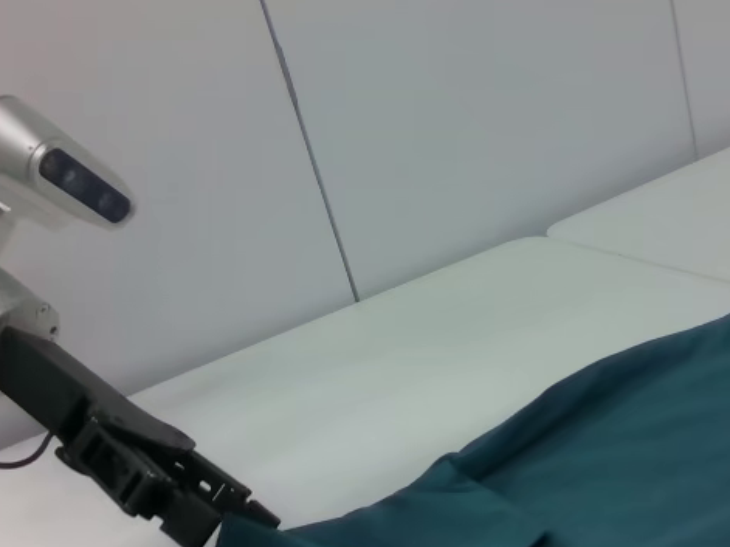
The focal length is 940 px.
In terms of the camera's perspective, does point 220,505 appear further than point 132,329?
No

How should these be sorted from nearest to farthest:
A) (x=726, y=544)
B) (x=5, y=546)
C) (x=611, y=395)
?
(x=726, y=544)
(x=611, y=395)
(x=5, y=546)

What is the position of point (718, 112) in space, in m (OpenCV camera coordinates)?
(0.348, -0.158, 0.926)

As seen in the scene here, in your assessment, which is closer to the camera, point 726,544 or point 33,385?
point 726,544

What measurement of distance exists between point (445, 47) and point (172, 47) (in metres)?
0.230

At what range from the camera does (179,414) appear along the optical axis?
709 mm

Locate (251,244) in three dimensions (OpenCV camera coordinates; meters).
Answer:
(-0.096, -0.025, 0.804)

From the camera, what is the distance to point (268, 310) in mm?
822

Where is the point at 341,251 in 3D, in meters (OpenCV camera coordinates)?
(-0.021, -0.019, 0.834)

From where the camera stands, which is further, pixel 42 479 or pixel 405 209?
pixel 405 209

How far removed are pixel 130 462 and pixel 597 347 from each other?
306mm

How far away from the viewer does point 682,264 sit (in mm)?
682

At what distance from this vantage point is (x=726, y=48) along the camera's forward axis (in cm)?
90.9

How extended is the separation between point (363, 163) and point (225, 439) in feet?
0.951

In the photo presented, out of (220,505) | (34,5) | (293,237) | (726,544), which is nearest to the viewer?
(726,544)

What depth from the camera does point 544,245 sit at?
2.696 feet

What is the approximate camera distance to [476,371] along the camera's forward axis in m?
0.617

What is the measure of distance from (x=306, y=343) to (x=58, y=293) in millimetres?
199

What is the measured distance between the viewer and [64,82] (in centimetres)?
72.8

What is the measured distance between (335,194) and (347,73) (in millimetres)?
101

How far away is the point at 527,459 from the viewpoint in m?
0.479

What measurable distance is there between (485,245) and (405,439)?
0.349m

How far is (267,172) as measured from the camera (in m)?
0.795
